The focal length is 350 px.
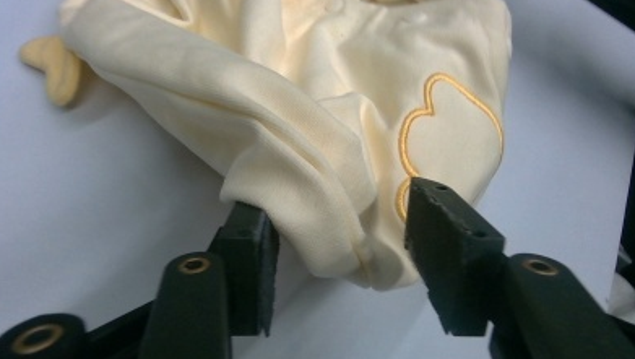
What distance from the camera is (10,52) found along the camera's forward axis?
161 millimetres

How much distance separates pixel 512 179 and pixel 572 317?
194mm

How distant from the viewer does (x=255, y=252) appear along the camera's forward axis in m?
0.072

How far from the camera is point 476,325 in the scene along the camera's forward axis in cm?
7.5

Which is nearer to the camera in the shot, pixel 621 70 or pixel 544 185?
pixel 544 185

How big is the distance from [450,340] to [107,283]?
5.71 inches

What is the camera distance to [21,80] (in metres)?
0.157

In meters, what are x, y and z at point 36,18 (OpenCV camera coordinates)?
(-0.141, -0.081, 0.175)

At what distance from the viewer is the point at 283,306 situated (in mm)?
143

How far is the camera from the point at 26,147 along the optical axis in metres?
0.143

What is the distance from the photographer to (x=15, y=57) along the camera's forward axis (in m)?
0.161

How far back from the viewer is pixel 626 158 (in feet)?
0.930

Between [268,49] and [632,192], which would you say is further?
[632,192]

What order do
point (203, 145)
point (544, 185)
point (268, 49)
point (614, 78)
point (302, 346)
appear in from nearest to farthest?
point (203, 145) → point (302, 346) → point (268, 49) → point (544, 185) → point (614, 78)

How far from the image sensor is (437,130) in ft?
0.469

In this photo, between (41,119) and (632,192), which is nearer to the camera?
(41,119)

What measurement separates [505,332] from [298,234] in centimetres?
4.9

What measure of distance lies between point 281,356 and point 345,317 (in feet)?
0.102

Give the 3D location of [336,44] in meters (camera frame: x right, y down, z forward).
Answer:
(0.010, -0.070, 0.185)

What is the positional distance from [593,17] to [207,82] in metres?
0.505

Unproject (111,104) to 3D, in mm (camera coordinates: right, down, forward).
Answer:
(-97, -35, 165)

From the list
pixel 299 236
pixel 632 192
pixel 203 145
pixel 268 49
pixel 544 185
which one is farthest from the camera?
pixel 632 192

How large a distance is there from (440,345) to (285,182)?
0.386 feet
